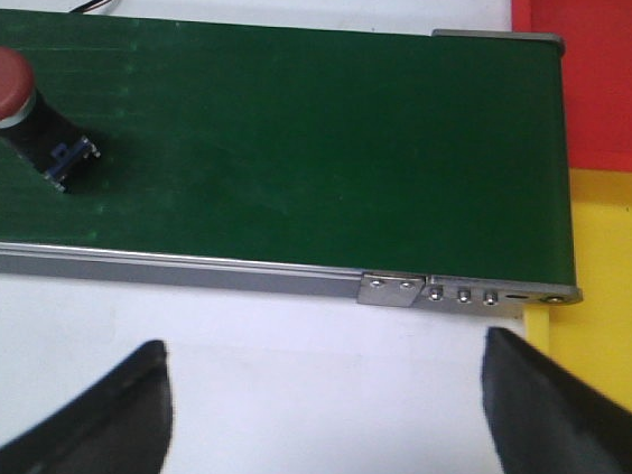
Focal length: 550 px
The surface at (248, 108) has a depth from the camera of 31.6 cm.
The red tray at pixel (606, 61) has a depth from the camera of 40.2 cm.
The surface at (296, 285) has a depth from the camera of 32.1 cm.
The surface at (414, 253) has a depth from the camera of 28.8 cm.
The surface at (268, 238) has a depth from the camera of 29.2 cm.
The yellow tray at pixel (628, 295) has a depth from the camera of 34.7 cm.
